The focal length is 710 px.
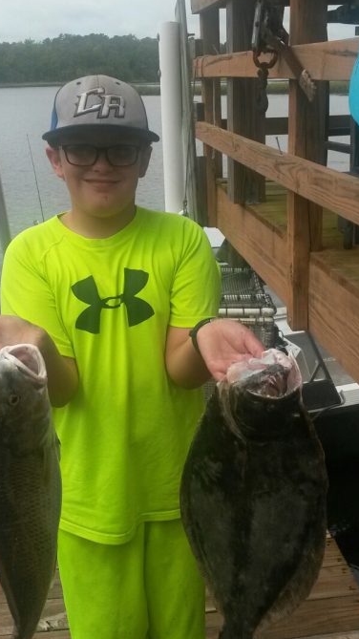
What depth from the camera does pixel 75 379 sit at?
2001mm

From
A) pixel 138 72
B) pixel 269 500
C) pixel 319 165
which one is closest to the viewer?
pixel 269 500

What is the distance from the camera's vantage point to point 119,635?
7.04 feet

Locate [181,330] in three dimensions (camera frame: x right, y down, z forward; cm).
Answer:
(1, 3, 202)

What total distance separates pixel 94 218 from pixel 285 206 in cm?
306

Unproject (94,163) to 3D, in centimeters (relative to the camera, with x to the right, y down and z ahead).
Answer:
(-23, -42, 192)

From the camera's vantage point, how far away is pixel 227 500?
167 cm

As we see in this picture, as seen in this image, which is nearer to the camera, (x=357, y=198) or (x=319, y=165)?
(x=357, y=198)

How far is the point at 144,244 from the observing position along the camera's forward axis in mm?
2063

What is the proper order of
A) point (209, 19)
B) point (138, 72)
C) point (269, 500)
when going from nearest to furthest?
point (269, 500) → point (209, 19) → point (138, 72)

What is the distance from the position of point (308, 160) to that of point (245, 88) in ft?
6.07

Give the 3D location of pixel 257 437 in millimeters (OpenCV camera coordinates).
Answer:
(162, 246, 1492)

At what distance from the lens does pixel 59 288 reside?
1.99 m

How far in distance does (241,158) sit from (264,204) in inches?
32.1

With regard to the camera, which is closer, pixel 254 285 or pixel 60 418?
pixel 60 418

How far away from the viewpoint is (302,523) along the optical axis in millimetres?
1636

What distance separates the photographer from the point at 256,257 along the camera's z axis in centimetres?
456

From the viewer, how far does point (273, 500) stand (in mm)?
1603

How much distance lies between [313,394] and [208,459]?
13.5 feet

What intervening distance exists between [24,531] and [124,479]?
0.49 meters

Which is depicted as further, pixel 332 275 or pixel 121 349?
pixel 332 275

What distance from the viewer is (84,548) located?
2.09 m

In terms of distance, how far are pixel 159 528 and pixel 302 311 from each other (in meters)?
1.67
